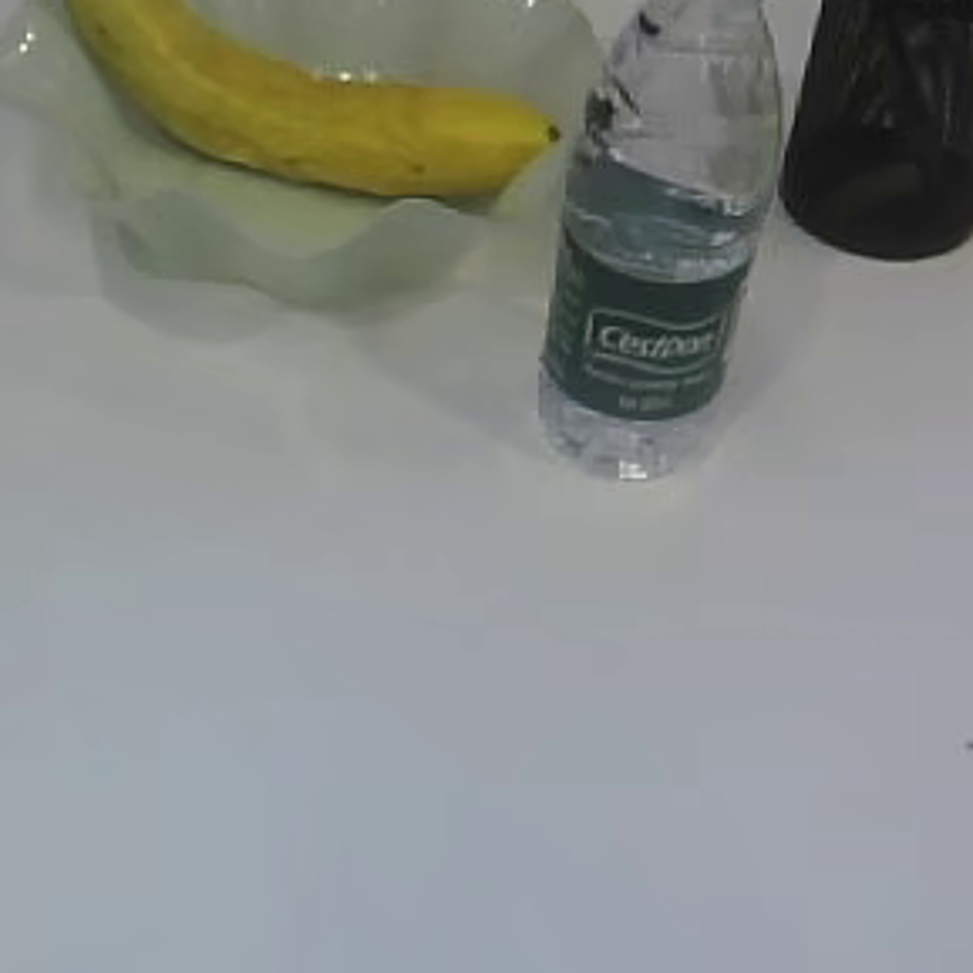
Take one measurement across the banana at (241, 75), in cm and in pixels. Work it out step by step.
Physical size ≈ 17.2 cm
Edges: (64, 0), (504, 187)
Size in pixels = √((504 - 64)² + (187 - 0)²) = 478 px
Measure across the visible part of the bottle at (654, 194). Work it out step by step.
Physical size ≈ 5.7 cm
Edges: (569, 177), (763, 216)
Size in pixels = √((763 - 569)² + (216 - 177)²) = 198 px
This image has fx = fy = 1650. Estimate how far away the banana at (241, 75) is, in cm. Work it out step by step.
Depth = focal length × physical size / size in pixels = 1650 × 17.2 / 478 = 59.4 cm
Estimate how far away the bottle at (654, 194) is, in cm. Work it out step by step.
Depth = focal length × physical size / size in pixels = 1650 × 5.7 / 198 = 47.5 cm
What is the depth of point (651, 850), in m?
0.454
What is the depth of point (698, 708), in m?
0.486
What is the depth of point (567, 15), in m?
0.627
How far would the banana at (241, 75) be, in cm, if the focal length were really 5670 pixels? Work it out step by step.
Depth = focal length × physical size / size in pixels = 5670 × 17.2 / 478 = 204.0 cm
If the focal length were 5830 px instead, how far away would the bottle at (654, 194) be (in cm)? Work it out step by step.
Depth = focal length × physical size / size in pixels = 5830 × 5.7 / 198 = 167.8 cm
